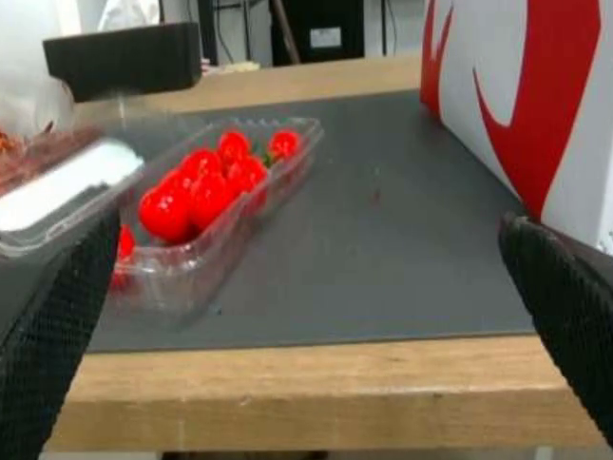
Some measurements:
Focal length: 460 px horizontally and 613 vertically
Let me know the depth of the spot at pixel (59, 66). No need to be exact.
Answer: 27 inches
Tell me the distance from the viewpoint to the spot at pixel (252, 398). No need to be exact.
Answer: 7 inches
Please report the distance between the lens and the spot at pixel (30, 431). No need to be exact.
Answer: 3 inches
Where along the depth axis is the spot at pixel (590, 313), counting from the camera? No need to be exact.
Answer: 4 inches
